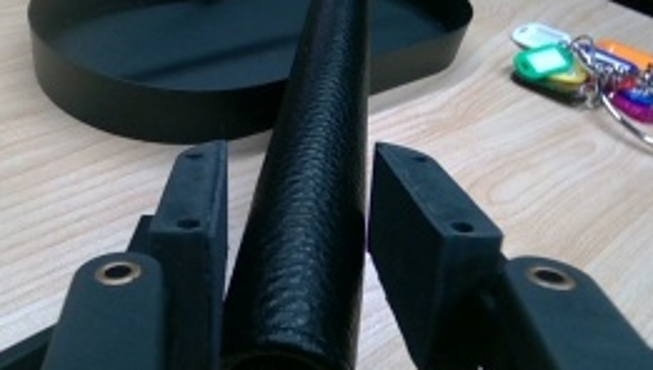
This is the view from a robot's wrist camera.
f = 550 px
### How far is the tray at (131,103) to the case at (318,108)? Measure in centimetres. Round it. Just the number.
12

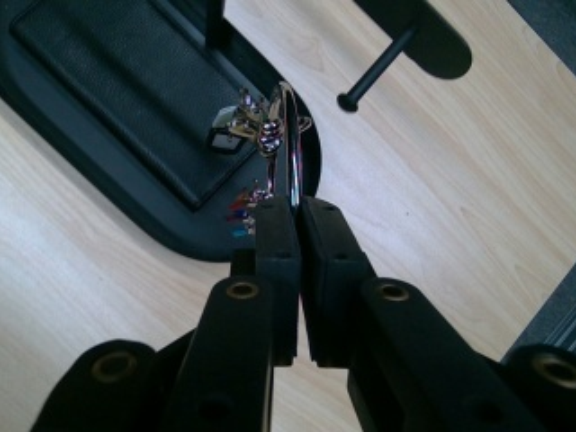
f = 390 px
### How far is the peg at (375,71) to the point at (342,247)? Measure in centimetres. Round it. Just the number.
9

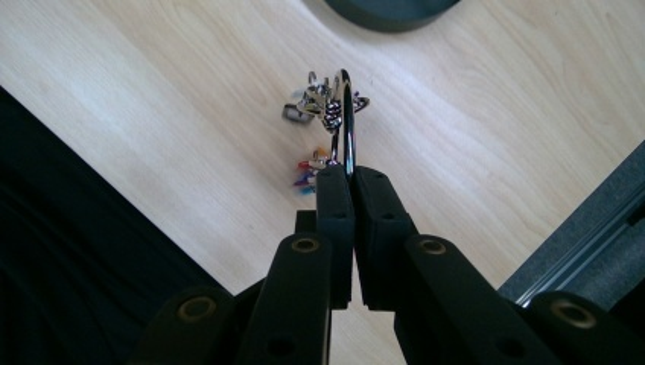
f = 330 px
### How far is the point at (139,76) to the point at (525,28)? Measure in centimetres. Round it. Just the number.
34

